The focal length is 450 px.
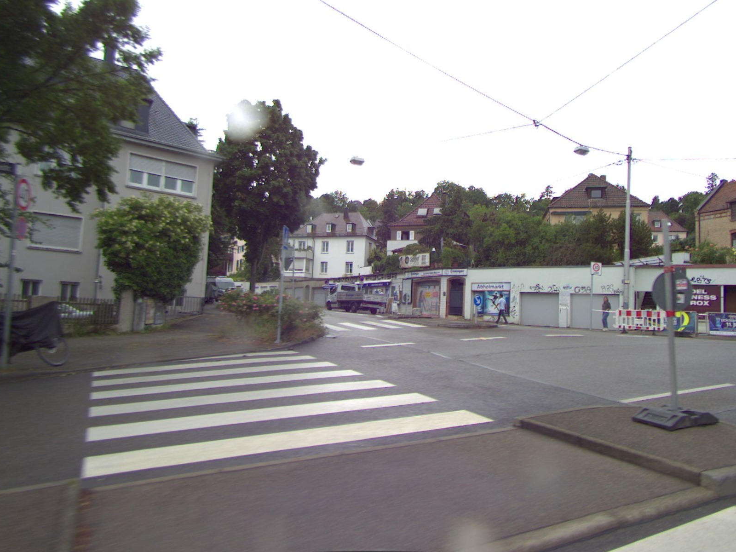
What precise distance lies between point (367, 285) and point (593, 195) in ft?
79.7

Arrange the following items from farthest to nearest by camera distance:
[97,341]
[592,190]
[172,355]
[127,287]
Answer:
[592,190], [127,287], [97,341], [172,355]

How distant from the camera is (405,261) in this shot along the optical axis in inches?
1447

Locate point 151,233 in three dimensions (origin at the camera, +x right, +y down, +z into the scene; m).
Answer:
(-7.85, -1.49, 16.51)

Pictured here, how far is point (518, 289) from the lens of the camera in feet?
94.5

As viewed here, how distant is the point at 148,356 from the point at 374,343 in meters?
5.09

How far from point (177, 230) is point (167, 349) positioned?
7774 millimetres

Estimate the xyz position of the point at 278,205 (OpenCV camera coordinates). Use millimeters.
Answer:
(-5657, -4251, 28723)

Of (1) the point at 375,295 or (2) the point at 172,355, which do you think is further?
(1) the point at 375,295

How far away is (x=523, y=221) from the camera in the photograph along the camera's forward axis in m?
35.2

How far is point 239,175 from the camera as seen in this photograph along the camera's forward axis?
92.0ft

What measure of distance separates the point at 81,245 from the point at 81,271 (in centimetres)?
112

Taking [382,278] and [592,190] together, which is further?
[592,190]

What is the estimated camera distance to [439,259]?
33166 mm

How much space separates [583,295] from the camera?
26284 millimetres

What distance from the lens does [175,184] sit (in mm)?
22162

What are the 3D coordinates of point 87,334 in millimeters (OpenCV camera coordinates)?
(-8797, 1755, 14288)

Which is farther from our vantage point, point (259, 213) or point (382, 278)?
point (382, 278)

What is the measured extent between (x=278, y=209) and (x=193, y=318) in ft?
36.9

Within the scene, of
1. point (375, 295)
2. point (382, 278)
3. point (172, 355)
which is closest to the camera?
point (172, 355)

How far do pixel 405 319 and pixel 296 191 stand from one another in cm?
1373

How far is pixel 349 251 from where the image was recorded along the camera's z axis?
220 ft

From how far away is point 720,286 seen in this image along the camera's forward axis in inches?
957
